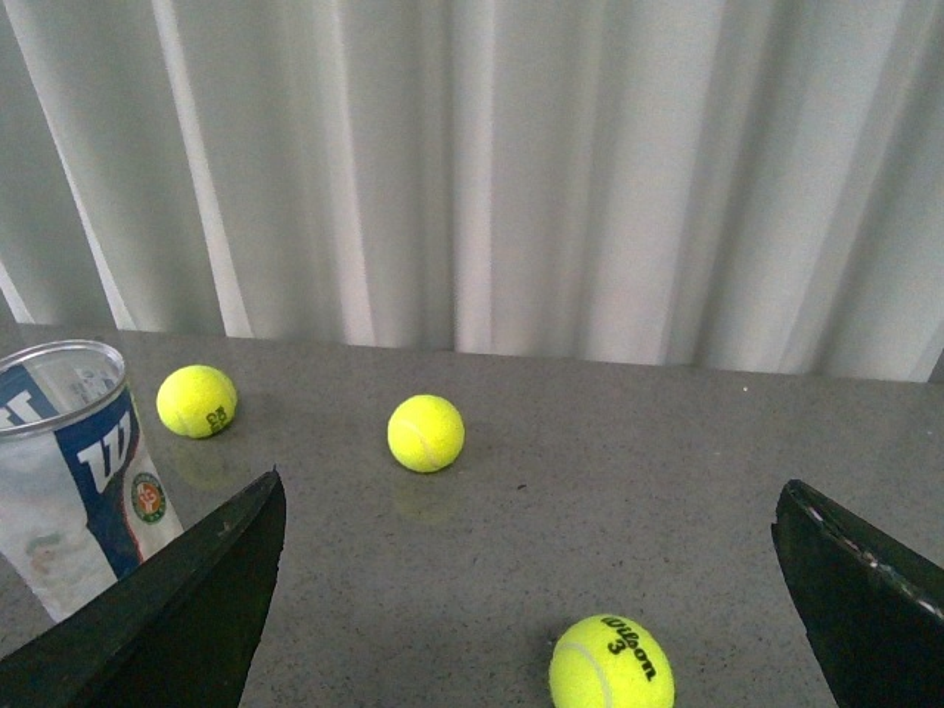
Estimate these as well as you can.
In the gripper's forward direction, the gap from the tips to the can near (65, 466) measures 114 millimetres.
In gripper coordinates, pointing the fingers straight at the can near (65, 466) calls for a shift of 180 millimetres left and 92 millimetres down.
